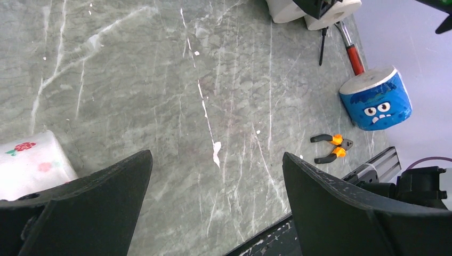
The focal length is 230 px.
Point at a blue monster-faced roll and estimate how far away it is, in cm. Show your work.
Location: (375, 98)
Edge pixels: (364, 72), (388, 127)
Span in the image = √((388 - 364)² + (127 - 72)²) = 60 px
Physical span ≈ 12.7 cm
Depth = focal length · physical span / span in the image = 230 · 12.7 / 60 = 48.7 cm
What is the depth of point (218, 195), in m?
0.287
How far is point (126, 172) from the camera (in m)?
0.111
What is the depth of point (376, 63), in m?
0.668
